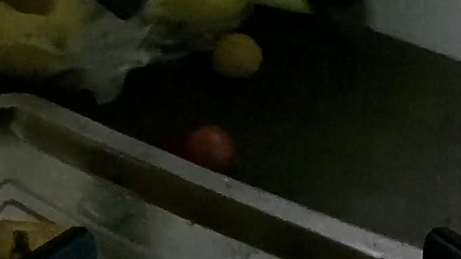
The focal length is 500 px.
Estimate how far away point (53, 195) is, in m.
0.217
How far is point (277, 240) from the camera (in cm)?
20.5
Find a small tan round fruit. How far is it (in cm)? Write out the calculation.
Position in the image: (237, 55)
Endpoints: (215, 48), (260, 63)
Size in the image = √((260 - 215)² + (63 - 48)²) = 47 px
Physical size ≈ 2.5 cm
Distance from the camera = focal length · physical size / size in the image = 500 · 2.5 / 47 = 26.6 cm
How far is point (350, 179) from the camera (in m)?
0.234
